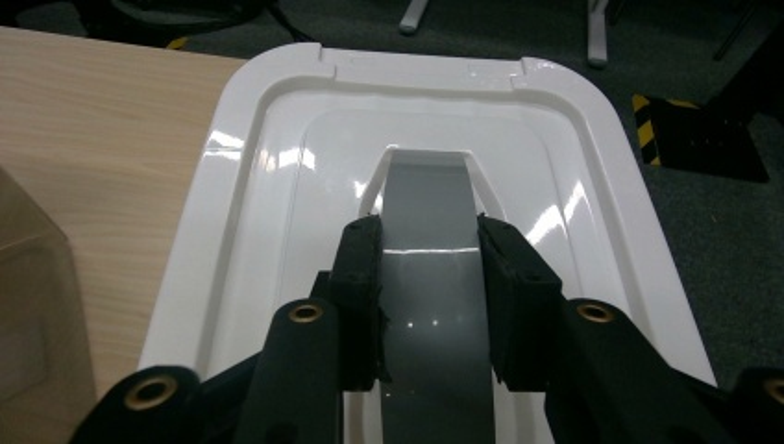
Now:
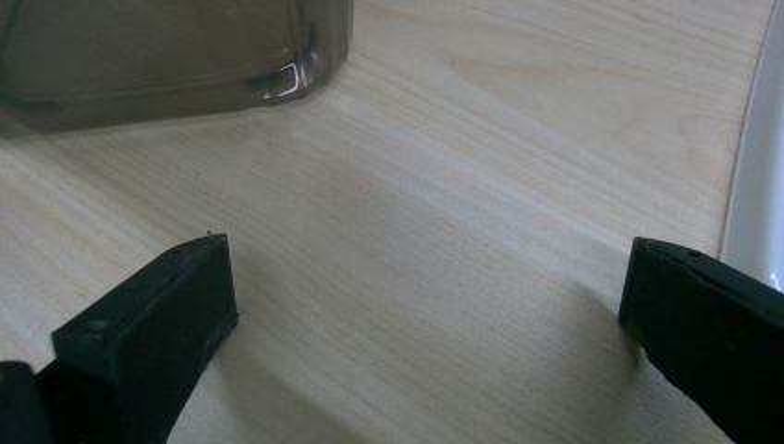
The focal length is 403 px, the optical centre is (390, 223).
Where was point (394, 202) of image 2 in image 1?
out of view
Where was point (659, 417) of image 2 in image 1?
out of view
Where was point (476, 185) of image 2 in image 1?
out of view
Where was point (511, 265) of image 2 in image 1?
out of view
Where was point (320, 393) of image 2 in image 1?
out of view
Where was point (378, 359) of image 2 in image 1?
out of view
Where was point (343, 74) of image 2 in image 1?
out of view
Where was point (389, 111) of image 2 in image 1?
out of view
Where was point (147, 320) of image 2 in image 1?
on the gripper
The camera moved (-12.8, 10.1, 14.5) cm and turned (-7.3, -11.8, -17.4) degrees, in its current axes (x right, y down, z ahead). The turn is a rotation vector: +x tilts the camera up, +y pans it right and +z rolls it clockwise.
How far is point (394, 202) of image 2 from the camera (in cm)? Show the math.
Match in image 1: out of view, so can't triangulate
Estimated depth ≈ 11.3 cm
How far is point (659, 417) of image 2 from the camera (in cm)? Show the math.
Match in image 1: out of view, so can't triangulate
Estimated depth ≈ 8.9 cm
